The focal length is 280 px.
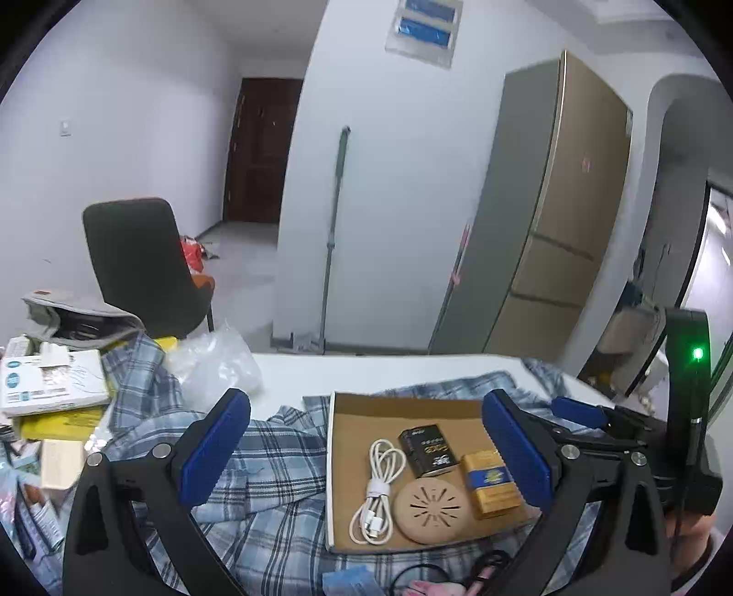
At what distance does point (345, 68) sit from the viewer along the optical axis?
0.899 metres

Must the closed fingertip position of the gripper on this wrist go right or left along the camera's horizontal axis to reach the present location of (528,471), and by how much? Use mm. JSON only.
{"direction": "right", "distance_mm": 49}

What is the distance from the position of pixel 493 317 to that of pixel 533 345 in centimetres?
28.4

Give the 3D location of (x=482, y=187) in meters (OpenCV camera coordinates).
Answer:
(0.585, -0.614, 1.237)

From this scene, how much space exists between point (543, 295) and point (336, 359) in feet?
3.213

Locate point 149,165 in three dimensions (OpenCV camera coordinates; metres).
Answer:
(-1.698, -1.128, 1.493)

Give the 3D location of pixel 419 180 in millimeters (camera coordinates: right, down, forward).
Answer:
(250, -600, 1204)

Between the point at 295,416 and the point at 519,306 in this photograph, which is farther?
the point at 519,306

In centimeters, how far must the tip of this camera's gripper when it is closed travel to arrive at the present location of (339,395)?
19.8

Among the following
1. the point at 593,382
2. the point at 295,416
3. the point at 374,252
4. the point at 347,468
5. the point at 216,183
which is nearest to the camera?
the point at 347,468

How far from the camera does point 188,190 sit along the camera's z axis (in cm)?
232.0

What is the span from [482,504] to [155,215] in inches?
35.49

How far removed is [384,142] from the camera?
1101mm

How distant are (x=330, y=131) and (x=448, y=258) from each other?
0.860 meters

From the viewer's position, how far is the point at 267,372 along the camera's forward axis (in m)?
0.384

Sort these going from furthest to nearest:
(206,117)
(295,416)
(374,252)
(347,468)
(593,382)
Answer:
(206,117)
(593,382)
(374,252)
(295,416)
(347,468)

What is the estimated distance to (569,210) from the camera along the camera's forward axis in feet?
2.715

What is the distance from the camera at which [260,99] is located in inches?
109.20

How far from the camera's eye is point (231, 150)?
3.066m

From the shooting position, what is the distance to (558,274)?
3.177 ft

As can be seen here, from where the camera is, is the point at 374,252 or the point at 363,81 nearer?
the point at 363,81

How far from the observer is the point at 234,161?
314.9 centimetres

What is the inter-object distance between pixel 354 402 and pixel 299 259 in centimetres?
110.0

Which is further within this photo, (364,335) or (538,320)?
(364,335)

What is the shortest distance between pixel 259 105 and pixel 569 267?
152.47 inches

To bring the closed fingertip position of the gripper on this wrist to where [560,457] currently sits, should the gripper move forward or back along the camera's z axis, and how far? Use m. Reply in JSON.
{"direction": "back", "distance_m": 0.073}

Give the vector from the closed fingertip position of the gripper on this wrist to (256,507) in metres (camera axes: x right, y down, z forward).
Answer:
(-0.098, 0.142, 0.060)
